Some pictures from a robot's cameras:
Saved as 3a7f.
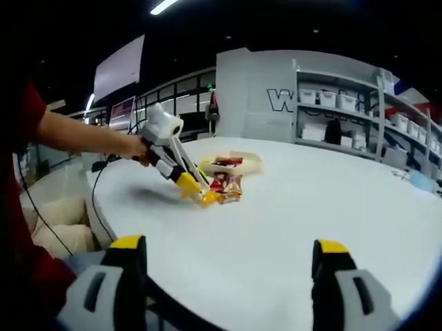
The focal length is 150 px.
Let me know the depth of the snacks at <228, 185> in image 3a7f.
32.6 centimeters
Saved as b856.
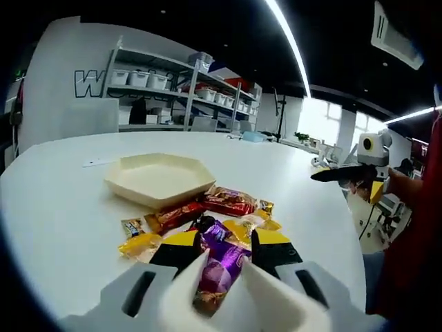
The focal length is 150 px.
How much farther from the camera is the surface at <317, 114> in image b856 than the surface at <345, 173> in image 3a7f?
382.4 centimeters
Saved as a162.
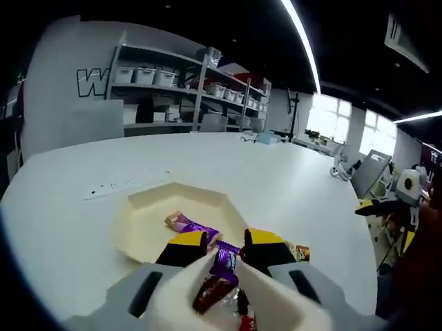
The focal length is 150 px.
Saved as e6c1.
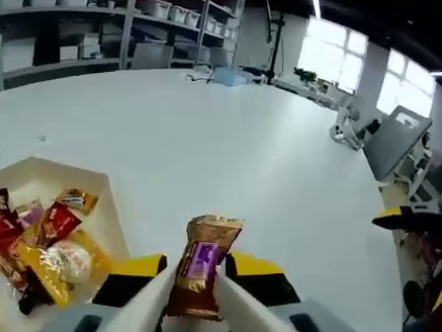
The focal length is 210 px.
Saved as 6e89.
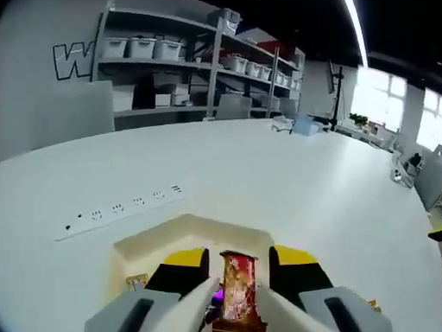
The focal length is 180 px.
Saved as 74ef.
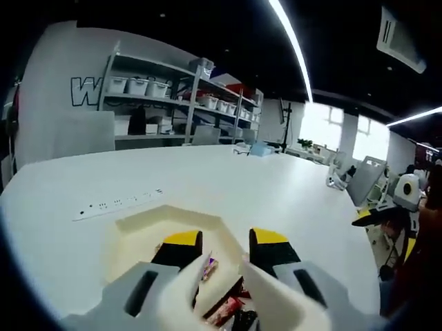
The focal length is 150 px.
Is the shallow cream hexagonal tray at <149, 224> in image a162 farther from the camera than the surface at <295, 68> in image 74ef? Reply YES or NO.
NO
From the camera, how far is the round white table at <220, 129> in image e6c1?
47.1 centimeters
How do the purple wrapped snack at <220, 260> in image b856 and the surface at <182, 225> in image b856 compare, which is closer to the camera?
the purple wrapped snack at <220, 260> in image b856
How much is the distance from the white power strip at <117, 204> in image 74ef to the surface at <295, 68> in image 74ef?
386.0 centimeters
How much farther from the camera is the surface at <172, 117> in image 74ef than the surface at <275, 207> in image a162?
225.0 centimeters
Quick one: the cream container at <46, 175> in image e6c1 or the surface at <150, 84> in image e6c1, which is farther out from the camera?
the surface at <150, 84> in image e6c1
